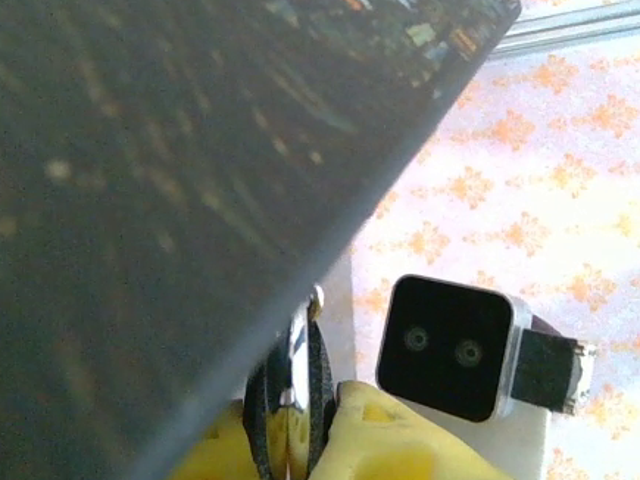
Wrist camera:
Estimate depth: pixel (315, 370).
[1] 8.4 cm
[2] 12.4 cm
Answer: 1
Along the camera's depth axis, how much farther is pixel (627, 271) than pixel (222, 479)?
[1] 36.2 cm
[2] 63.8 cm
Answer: 2
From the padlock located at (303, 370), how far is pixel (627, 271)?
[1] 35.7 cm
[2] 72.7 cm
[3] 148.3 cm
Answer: 2
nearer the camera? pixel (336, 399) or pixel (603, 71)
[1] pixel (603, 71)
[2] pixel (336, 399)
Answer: 2
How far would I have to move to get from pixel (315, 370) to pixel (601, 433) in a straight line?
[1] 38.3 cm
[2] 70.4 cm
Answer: 2
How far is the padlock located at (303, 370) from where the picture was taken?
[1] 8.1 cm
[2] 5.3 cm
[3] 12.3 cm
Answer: 1
